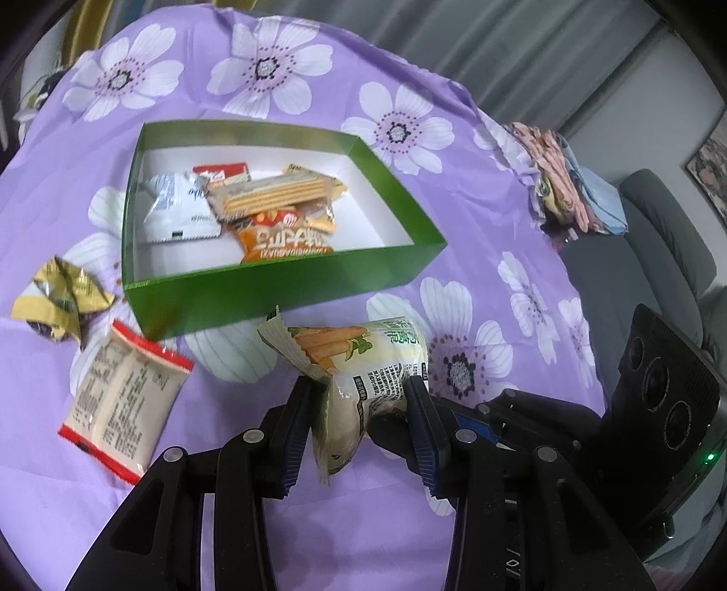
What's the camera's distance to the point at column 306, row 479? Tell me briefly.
Depth: 157 mm.
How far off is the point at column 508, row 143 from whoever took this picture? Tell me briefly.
It's 521 mm away.
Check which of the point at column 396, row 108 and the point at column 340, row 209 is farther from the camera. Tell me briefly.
The point at column 396, row 108.
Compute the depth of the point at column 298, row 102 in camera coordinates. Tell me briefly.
I'd estimate 402 mm.
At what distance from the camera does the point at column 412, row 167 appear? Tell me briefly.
It's 490 mm away.
